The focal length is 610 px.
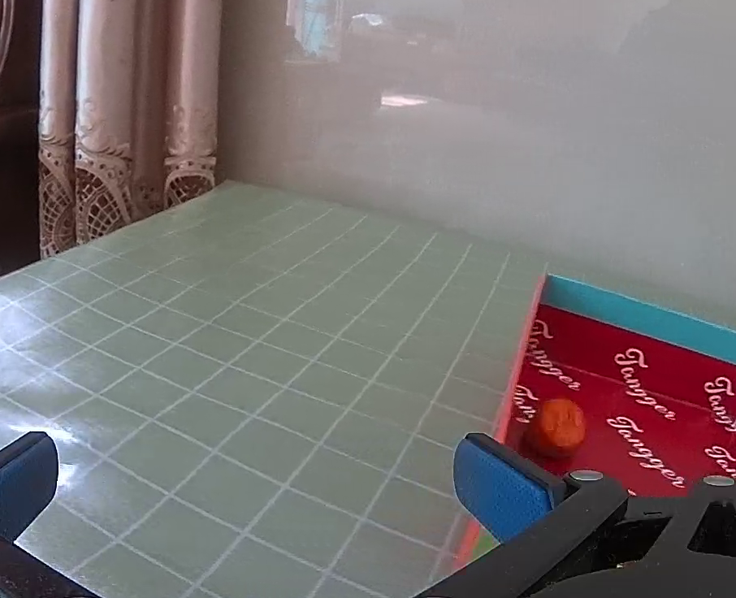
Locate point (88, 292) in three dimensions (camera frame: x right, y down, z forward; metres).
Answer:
(-0.186, -0.004, 0.374)

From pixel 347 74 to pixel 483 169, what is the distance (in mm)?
180

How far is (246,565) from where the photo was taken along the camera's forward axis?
0.209 meters

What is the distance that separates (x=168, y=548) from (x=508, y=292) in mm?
352

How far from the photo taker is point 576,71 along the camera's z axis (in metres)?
0.545

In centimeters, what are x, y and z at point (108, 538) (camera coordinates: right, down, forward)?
(-9.6, 9.3, 20.3)

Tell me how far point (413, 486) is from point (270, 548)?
7.5 cm

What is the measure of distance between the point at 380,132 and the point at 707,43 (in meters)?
0.364

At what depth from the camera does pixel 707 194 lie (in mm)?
531

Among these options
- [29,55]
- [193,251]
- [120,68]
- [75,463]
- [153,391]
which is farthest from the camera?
[29,55]

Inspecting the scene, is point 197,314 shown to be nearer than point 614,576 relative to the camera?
No

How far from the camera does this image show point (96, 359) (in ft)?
1.014

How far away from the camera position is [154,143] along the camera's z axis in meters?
0.658

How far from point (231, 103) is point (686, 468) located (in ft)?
2.025

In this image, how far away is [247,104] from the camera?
0.688m

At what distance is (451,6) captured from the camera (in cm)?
56.8

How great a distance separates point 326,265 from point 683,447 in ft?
0.988

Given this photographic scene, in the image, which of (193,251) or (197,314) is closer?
(197,314)

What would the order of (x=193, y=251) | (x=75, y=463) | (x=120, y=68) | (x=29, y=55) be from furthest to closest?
(x=29, y=55) > (x=120, y=68) > (x=193, y=251) > (x=75, y=463)

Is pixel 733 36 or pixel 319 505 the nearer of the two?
pixel 319 505

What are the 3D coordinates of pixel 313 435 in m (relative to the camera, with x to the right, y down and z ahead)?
(-0.025, 0.066, 0.288)

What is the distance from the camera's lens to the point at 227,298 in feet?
1.327

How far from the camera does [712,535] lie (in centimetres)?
8.6
